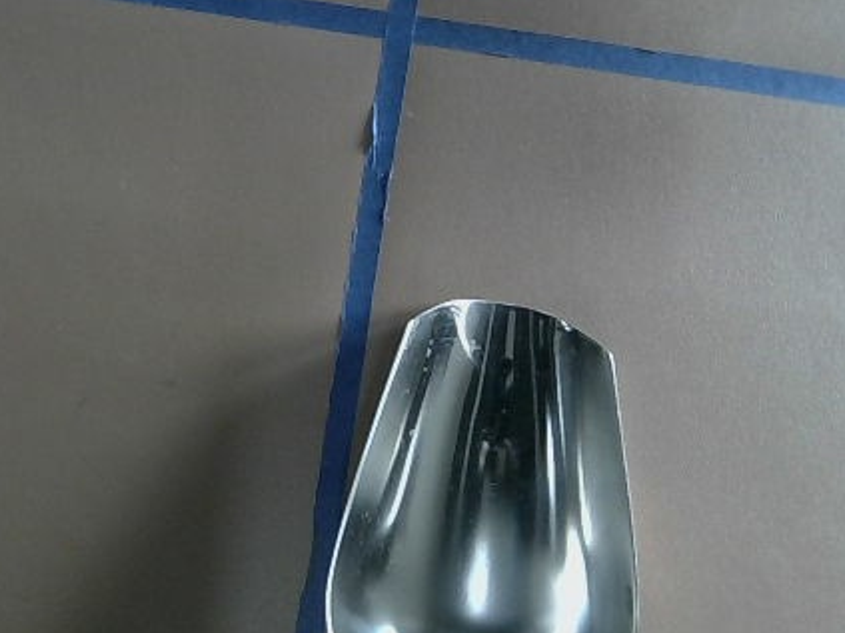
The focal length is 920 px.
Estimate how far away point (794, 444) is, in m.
0.33
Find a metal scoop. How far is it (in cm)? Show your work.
Pixel: (482, 576)
Edges: (336, 548), (632, 548)
Span in the image = 632 − 336 = 296 px
Physical span ≈ 9.7 cm
Distance from the camera = focal length × physical span ÷ span in the image = 920 × 9.7 ÷ 296 = 30.1 cm
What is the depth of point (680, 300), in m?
0.33
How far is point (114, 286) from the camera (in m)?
0.33
